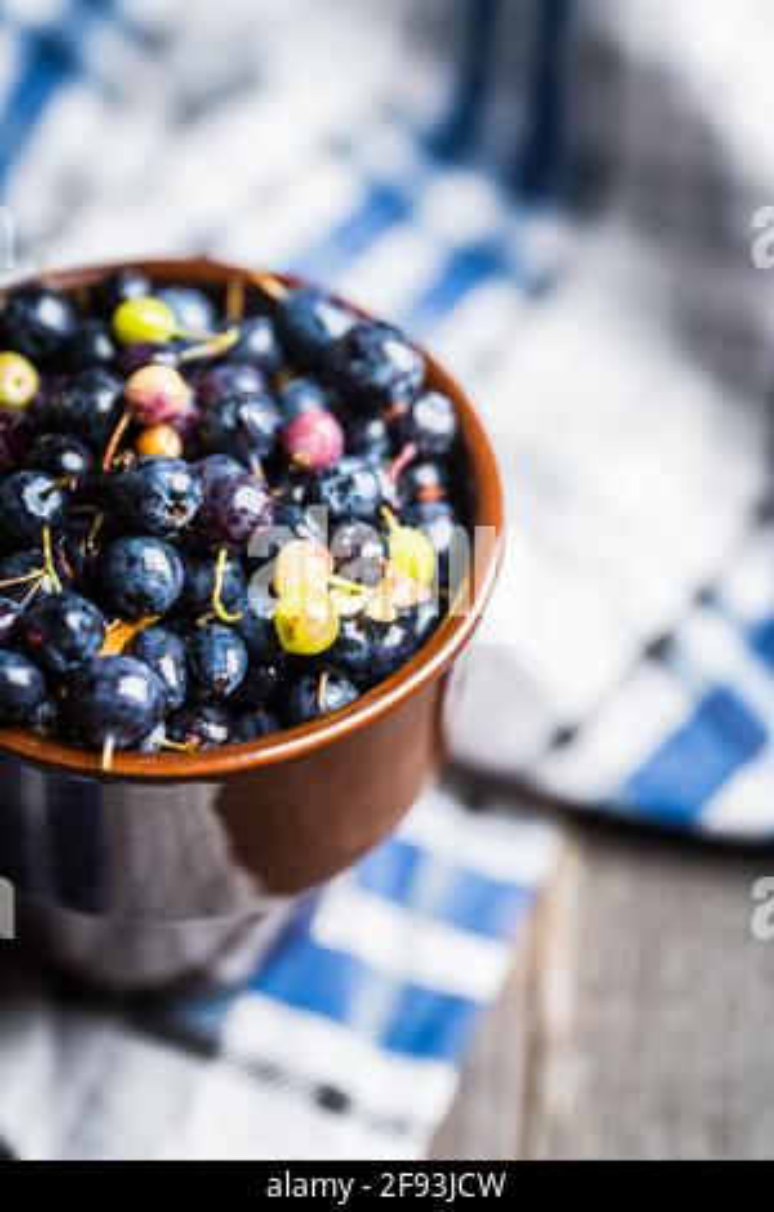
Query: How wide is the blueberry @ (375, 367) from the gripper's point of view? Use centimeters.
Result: 1.2 cm
